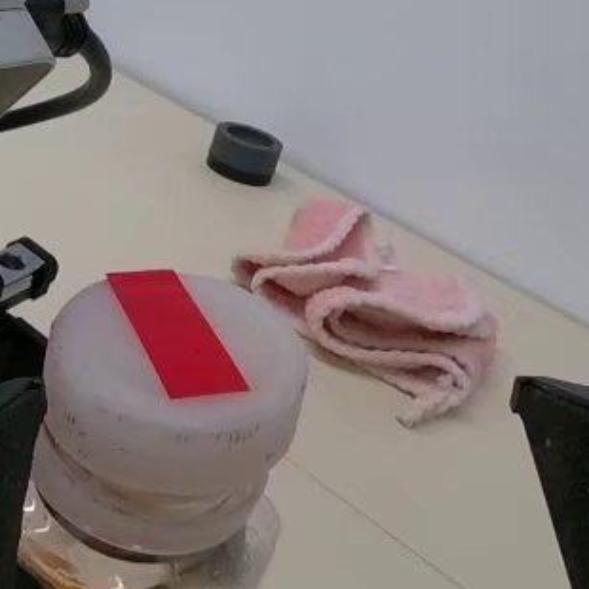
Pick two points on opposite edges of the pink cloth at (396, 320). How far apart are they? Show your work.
Real span: about 16.3 cm
Endpoints: (290, 228), (472, 387)
Apparent span = sqrt((472 - 290)^2 + (387 - 228)^2) = 242 px
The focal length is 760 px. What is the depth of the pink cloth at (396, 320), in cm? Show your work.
Distance from the camera = focal length * real span / apparent span = 760 * 16.3 / 242 = 51.2 cm
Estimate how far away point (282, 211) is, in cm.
64.5
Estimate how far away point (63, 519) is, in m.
0.12
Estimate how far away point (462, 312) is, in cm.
47.1
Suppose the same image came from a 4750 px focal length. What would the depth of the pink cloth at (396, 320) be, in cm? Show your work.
Distance from the camera = focal length * real span / apparent span = 4750 * 16.3 / 242 = 319.9 cm
